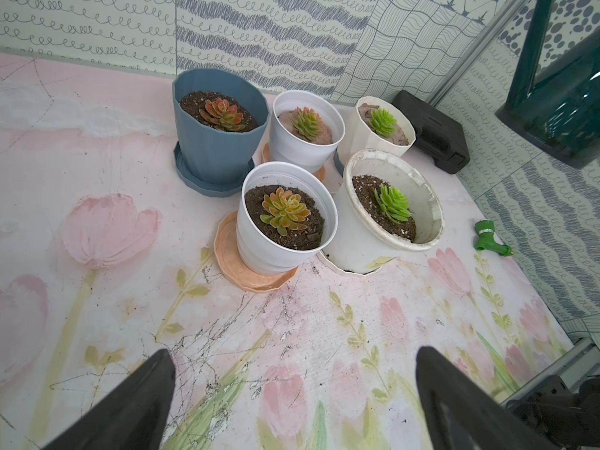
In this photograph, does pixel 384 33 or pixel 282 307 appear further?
pixel 384 33

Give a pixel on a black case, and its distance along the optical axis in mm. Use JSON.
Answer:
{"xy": [430, 132], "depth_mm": 706}

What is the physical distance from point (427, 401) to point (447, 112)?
98.1 cm

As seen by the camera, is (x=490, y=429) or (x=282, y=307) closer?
(x=490, y=429)

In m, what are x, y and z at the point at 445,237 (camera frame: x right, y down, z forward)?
(0.339, 0.027, 0.598)

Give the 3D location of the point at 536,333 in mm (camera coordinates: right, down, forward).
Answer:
(502, 215, 552)

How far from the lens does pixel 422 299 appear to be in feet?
1.579

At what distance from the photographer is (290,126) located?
1.422ft

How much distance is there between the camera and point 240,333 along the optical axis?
1.099 feet

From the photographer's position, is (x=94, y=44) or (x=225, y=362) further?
(x=94, y=44)

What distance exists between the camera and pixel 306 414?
12.57 inches

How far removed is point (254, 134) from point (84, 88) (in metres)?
0.339

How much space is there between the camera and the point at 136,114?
0.442m

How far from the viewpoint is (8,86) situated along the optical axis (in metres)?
0.377

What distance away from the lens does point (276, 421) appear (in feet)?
0.998

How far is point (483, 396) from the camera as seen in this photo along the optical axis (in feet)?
0.236

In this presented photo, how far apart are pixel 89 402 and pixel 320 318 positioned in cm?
27.9

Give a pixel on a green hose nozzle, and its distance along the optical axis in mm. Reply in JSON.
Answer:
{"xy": [489, 241], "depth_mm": 620}

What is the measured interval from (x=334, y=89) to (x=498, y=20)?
18.70 inches
